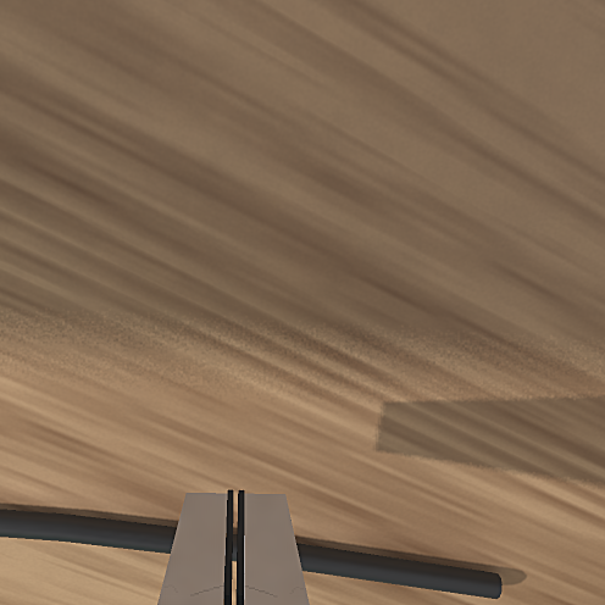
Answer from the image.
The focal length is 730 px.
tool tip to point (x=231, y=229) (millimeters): 47
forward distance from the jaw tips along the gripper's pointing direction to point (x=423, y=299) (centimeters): 2.7
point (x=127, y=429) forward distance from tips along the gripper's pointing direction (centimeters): 2.5
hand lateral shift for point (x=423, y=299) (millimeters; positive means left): -33
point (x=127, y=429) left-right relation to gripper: left
